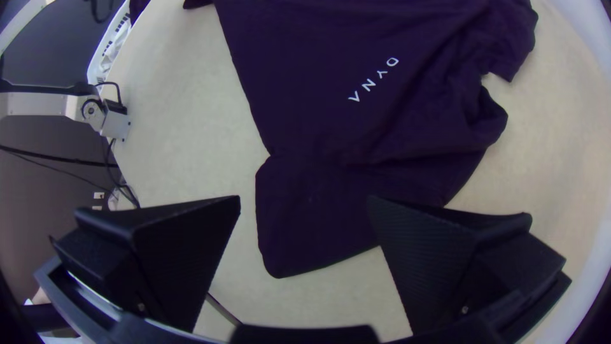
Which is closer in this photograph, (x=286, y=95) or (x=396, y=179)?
(x=396, y=179)

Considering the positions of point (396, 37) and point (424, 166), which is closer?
point (424, 166)

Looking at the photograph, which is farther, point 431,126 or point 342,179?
point 342,179

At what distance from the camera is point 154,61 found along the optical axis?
1.109 feet

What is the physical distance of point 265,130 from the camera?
234 mm

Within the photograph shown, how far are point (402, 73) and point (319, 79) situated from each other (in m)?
0.086

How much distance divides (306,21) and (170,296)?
27.9 centimetres

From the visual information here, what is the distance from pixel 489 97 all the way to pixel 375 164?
0.139 metres

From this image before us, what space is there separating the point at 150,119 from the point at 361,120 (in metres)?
0.348

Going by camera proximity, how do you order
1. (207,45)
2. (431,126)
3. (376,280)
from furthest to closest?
(207,45) → (376,280) → (431,126)

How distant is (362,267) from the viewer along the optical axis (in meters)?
0.196

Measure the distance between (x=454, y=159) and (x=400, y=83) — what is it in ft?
0.287

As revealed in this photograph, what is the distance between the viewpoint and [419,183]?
177 mm

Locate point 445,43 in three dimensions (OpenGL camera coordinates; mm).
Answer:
(144, 107, -173)

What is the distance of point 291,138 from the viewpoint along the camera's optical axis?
0.219m

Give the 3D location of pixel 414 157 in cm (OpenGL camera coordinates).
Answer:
(9.7, -1.0, -17.9)

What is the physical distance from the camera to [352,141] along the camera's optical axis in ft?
0.621

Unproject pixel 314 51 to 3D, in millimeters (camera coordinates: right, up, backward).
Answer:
(10, 106, -230)

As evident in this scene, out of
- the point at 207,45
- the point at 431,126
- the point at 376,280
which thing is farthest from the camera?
the point at 207,45

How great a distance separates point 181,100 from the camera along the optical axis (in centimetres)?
29.4

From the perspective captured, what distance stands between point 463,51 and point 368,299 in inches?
11.26

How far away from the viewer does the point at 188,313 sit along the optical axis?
55mm

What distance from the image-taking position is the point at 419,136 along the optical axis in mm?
172
